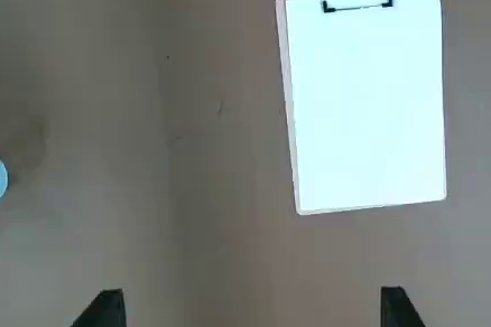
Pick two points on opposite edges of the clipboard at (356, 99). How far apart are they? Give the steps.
Actual size ≈ 22.4 cm
Edges: (284, 106), (443, 91)
Size in the image = √((443 − 284)² + (106 − 91)²) = 160 px
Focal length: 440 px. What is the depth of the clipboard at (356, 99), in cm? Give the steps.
Distance from the camera = focal length × actual size ÷ size in the image = 440 × 22.4 ÷ 160 = 61.6 cm
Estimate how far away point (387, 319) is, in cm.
12.9
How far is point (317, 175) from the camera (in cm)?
62.4
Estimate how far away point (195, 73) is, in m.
0.598
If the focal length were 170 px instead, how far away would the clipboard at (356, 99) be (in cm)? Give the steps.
Distance from the camera = focal length × actual size ÷ size in the image = 170 × 22.4 ÷ 160 = 23.8 cm
